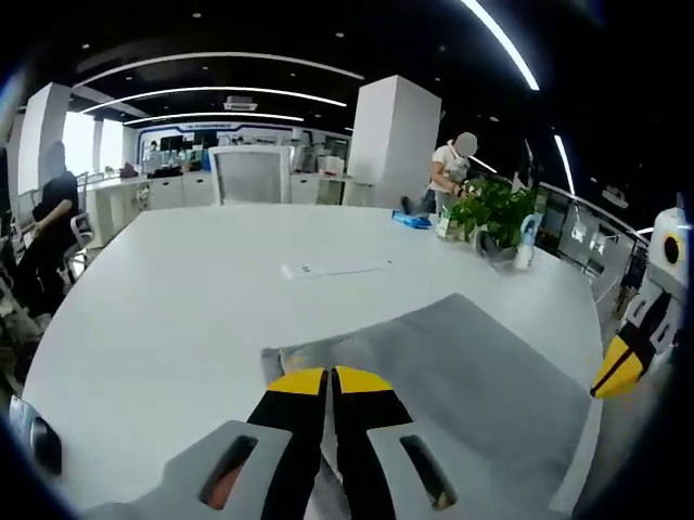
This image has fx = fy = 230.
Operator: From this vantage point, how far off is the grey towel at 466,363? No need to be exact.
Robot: Approximately 25cm.
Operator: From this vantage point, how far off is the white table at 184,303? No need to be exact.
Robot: Approximately 27cm.
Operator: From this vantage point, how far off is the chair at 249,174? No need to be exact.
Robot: Approximately 101cm.
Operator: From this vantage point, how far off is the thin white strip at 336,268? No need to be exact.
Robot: Approximately 46cm.
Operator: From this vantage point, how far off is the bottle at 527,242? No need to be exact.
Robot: Approximately 61cm.
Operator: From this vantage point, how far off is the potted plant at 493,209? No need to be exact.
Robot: Approximately 65cm.
